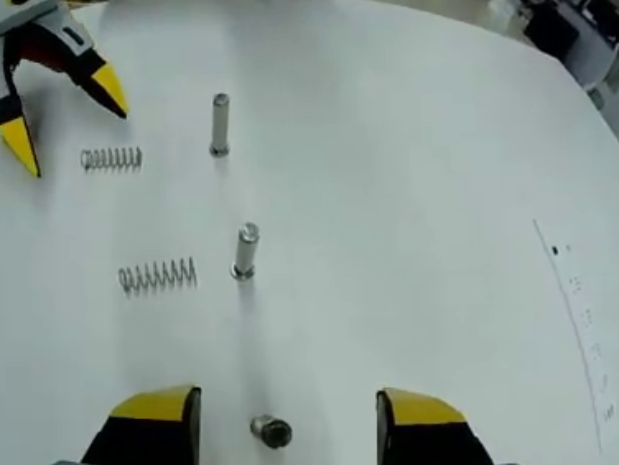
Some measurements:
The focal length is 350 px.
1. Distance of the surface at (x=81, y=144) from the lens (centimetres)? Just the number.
25.4
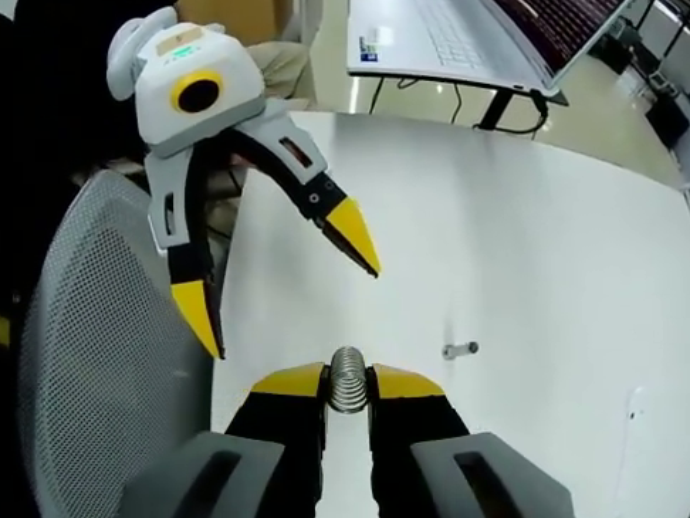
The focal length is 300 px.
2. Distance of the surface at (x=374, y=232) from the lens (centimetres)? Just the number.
34.3
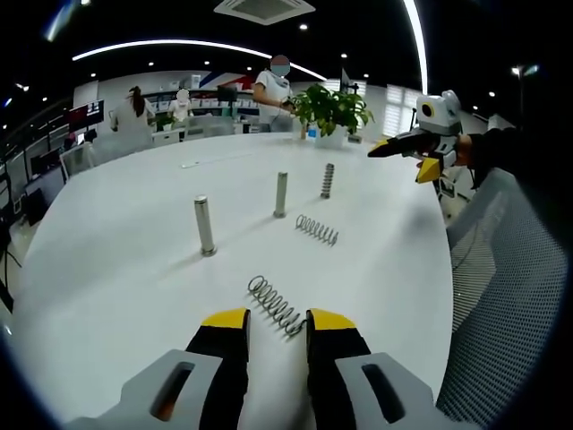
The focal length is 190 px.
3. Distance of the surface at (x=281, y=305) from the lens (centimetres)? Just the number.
13.5
